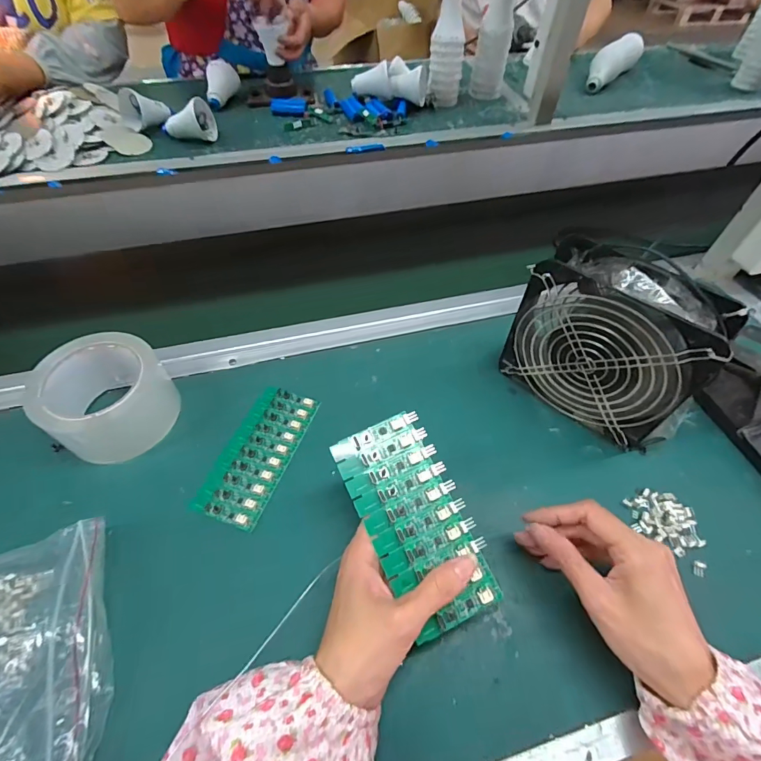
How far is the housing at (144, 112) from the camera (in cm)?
76.0
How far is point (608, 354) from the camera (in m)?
0.336
